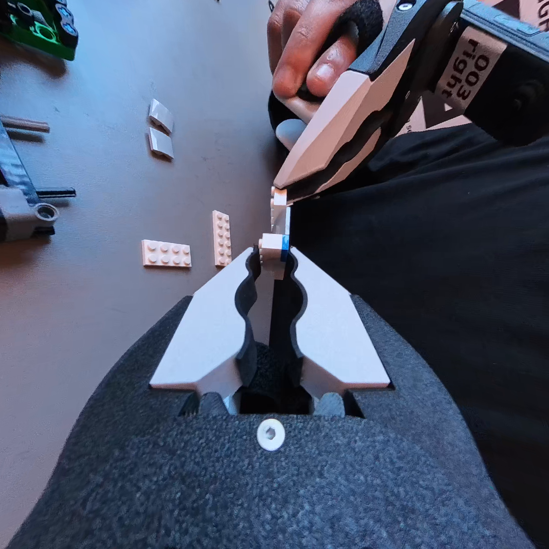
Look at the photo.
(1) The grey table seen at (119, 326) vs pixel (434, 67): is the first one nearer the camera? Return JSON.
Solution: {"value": true}
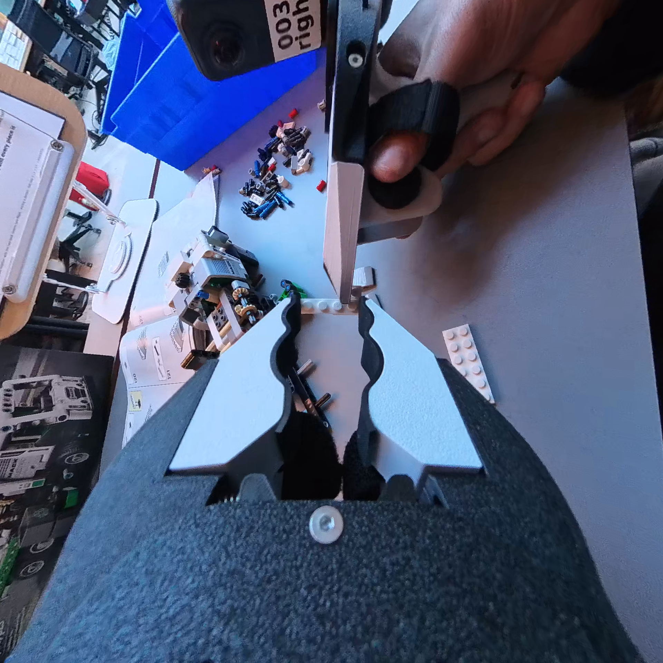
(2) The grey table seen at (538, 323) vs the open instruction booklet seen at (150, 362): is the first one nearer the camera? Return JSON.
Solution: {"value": true}
